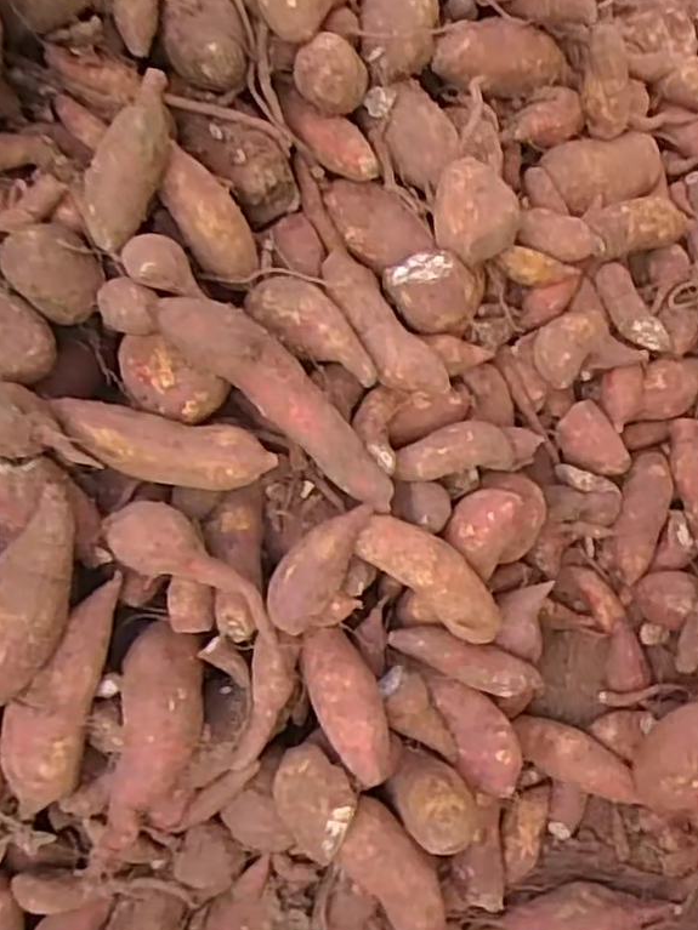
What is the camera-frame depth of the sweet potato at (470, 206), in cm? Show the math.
Edges: (471, 156), (471, 268)
Physical span across the line of sight ~ 7.8 cm
Span in the image = 268 - 156 = 112 px
Focal length ~ 820 px
Depth = focal length * physical span / span in the image = 820 * 7.8 / 112 = 57.1 cm
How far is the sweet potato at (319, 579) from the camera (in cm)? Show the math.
Edges: (335, 516), (297, 636)
Physical span across the line of sight ~ 7.6 cm
Span in the image = sqrt((335 - 297)**2 + (636 - 516)**2) = 126 px
Depth = focal length * physical span / span in the image = 820 * 7.6 / 126 = 49.5 cm
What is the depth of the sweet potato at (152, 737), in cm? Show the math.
Edges: (152, 623), (125, 851)
Physical span across the line of sight ~ 12.7 cm
Span in the image = sqrt((152 - 125)**2 + (851 - 623)**2) = 230 px
Depth = focal length * physical span / span in the image = 820 * 12.7 / 230 = 45.3 cm
